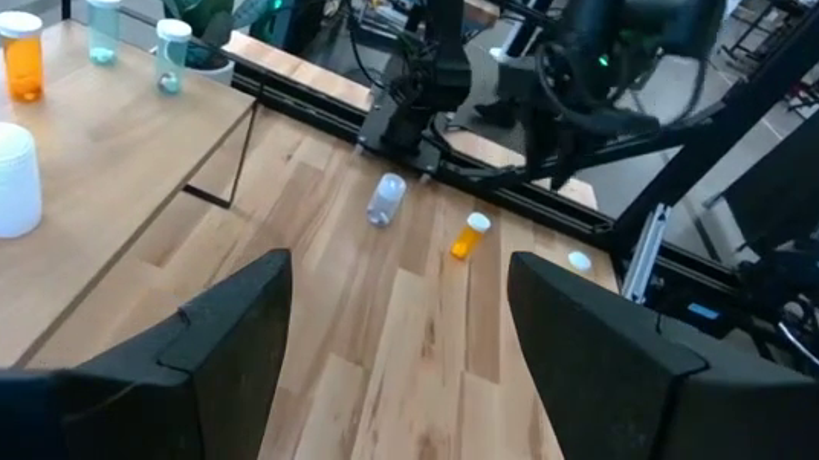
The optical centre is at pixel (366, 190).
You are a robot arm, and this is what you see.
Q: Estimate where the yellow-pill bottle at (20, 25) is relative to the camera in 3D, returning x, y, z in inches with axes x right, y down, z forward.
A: (-9.5, -4.5, 13.5)
